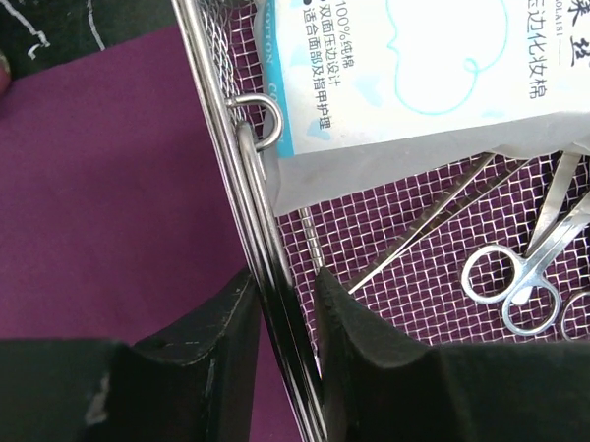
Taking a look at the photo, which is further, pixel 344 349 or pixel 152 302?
pixel 152 302

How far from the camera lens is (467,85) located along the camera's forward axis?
0.13 meters

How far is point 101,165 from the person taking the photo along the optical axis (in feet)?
0.57

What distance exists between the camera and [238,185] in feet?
0.40

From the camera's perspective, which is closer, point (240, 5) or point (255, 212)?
point (255, 212)

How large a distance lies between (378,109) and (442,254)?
81 mm

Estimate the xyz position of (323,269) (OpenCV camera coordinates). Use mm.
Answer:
(10, 18, 143)

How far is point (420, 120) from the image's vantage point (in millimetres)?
132

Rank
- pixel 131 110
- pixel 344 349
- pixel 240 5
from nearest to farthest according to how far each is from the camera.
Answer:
pixel 344 349 → pixel 240 5 → pixel 131 110

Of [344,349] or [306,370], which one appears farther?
[306,370]

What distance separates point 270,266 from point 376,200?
70 millimetres

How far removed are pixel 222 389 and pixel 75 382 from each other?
42 mm

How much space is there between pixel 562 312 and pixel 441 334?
5.8cm

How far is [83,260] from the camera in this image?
0.18 meters

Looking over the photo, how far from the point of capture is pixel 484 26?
124 mm

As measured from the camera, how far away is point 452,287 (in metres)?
0.18

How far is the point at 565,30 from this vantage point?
0.12 m

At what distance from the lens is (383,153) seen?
0.14 metres

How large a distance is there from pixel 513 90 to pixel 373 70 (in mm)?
48

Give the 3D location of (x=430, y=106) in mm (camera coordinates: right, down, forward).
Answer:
(46, -39, 130)

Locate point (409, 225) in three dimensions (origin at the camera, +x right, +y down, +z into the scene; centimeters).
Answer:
(5.2, 0.2, 17.5)

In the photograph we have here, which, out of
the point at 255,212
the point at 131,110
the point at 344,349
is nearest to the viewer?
the point at 344,349

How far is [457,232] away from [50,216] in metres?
0.19
